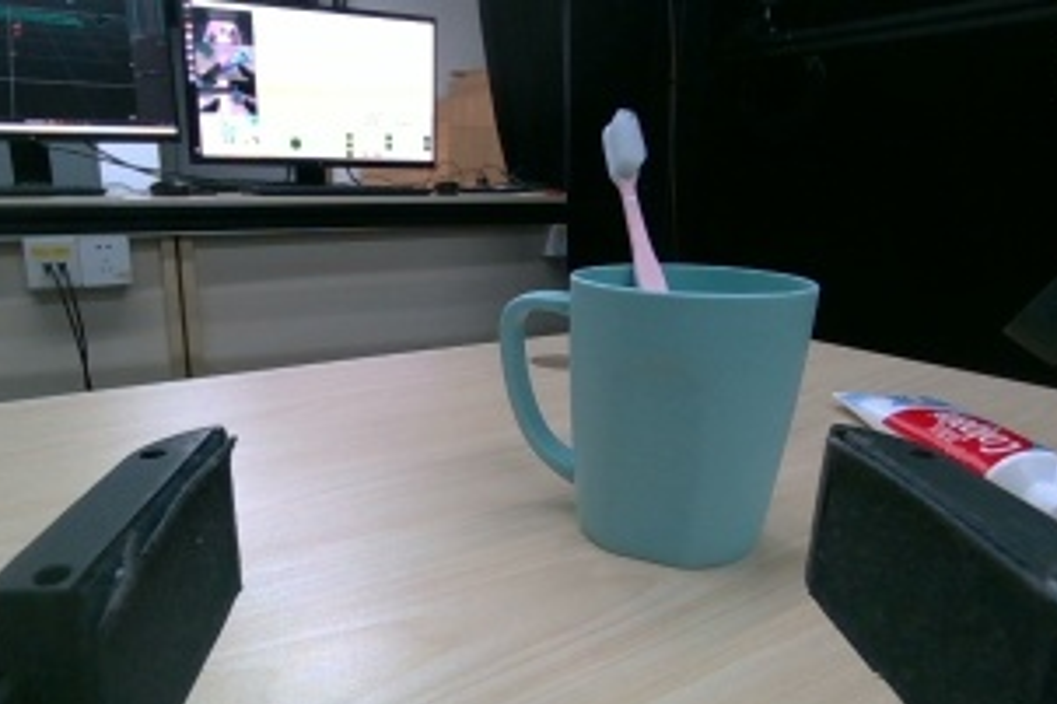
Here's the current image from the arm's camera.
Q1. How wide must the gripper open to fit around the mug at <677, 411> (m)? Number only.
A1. 0.107

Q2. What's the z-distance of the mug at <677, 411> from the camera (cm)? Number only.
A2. 25.5

